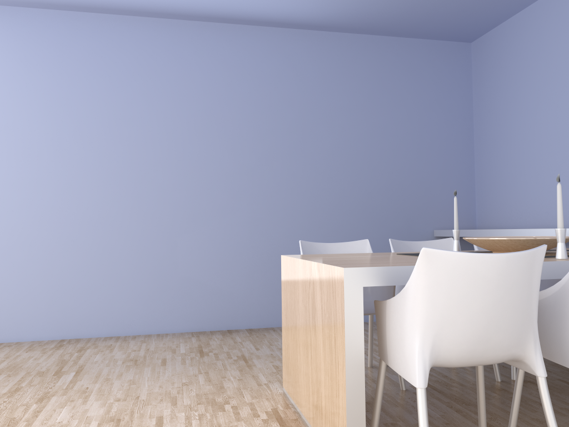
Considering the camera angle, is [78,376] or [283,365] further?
[78,376]

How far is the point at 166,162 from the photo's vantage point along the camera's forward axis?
421cm

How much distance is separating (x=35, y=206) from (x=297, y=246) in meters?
2.20

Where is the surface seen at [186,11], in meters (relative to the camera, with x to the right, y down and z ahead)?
(-0.82, -1.69, 4.13)

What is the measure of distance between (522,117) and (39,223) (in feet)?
13.5

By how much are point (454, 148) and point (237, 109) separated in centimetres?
214

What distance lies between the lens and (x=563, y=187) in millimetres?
3763

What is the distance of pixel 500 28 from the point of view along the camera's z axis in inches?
176

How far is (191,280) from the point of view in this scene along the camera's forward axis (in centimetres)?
422

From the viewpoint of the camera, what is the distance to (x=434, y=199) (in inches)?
187

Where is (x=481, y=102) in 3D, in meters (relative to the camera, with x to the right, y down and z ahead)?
(1.90, -1.07, 4.75)

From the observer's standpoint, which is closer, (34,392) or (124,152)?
(34,392)

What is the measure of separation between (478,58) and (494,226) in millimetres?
1637

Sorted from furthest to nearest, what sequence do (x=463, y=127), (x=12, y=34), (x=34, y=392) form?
(x=463, y=127) → (x=12, y=34) → (x=34, y=392)

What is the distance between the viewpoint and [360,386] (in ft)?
5.50

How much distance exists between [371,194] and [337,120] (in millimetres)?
761

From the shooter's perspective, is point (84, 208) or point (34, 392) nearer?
point (34, 392)

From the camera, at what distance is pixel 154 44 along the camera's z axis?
4.23m

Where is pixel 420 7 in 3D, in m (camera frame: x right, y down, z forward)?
(1.14, -1.72, 4.11)

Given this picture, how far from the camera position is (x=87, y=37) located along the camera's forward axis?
4.11m

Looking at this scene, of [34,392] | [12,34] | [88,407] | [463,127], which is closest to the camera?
[88,407]

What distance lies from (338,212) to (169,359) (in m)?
2.03

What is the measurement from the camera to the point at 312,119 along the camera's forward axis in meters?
4.51
